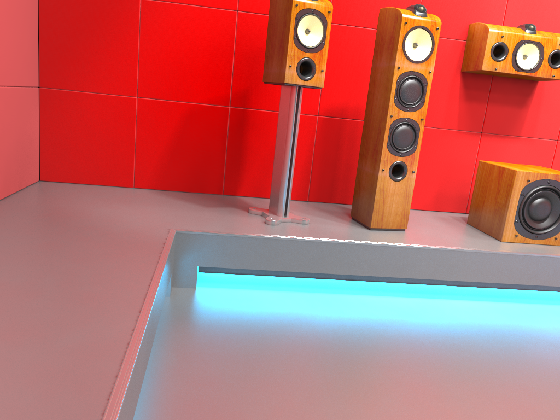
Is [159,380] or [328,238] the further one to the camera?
[328,238]

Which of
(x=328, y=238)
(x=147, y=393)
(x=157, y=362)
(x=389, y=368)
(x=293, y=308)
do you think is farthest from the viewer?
(x=328, y=238)

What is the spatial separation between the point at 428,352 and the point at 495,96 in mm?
1783

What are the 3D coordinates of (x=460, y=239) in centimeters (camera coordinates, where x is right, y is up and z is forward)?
(88, -14, 236)

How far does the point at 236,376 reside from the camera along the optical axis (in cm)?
146

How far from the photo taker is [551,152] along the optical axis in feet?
9.77

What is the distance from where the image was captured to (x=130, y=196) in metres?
2.52

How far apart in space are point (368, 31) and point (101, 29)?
4.66 ft

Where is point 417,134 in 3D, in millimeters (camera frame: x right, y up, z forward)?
(651, 356, 2295)

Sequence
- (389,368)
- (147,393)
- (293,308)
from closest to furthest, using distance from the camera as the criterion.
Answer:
(147,393) → (389,368) → (293,308)

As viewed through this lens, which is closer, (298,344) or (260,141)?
(298,344)

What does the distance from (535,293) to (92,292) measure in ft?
6.99

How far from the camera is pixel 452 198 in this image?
297 centimetres

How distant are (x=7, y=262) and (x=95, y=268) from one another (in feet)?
0.86

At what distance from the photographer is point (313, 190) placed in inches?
112

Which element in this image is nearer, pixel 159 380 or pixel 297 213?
pixel 159 380

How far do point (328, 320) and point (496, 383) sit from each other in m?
0.63

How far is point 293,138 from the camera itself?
2.27m

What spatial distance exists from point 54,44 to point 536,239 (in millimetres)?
2642

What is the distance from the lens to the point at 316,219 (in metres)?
2.46

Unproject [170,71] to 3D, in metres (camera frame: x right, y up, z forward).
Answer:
(-0.59, 0.74, 2.60)

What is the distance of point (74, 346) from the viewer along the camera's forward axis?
3.50ft

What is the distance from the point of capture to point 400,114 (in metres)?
2.24
